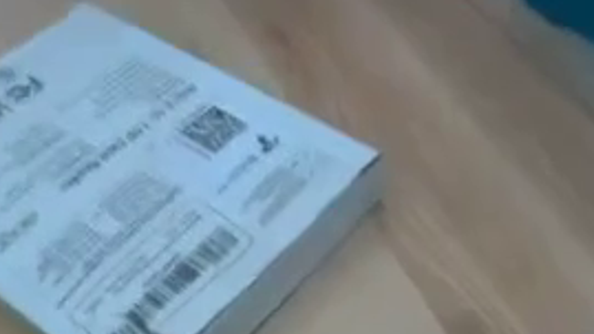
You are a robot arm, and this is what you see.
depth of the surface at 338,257 18.4 centimeters
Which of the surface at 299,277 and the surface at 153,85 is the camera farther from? The surface at 153,85
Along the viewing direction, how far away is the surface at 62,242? 17.5 centimeters
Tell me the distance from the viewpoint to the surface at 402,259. 18.1 centimeters
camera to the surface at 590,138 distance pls 20.4 centimeters
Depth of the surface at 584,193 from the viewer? 19.0 centimeters
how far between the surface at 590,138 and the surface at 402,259 7.1 centimeters
